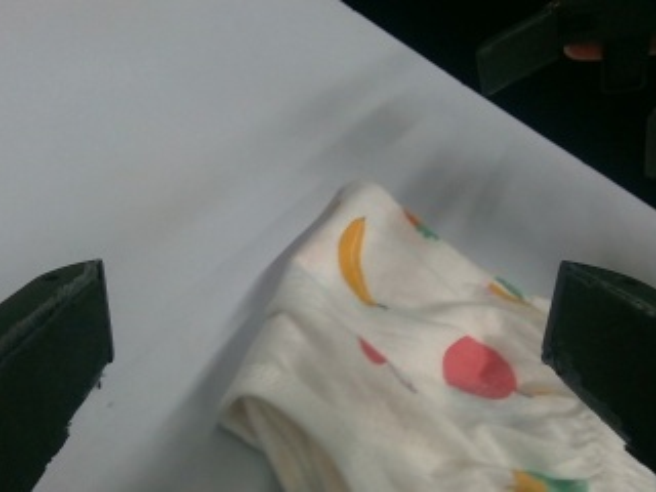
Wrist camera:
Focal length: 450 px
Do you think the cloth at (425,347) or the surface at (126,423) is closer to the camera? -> surface at (126,423)
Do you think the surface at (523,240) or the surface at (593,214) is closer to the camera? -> surface at (523,240)
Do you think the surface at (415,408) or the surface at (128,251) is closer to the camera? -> surface at (415,408)
